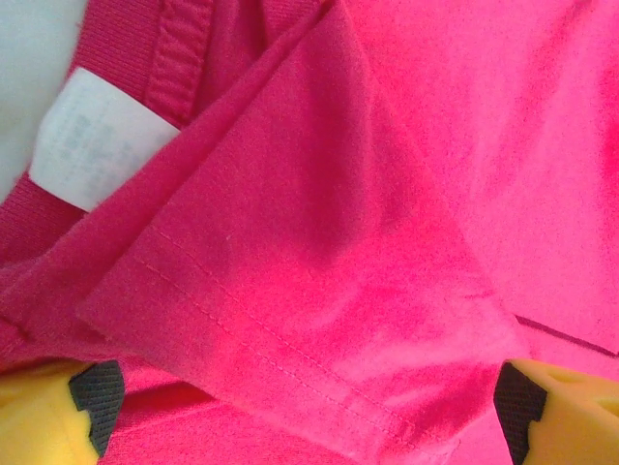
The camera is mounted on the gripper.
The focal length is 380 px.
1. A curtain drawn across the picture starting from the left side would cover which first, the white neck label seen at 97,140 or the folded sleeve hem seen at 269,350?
the white neck label
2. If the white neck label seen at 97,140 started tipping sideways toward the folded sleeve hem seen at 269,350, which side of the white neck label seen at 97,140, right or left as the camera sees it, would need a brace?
right
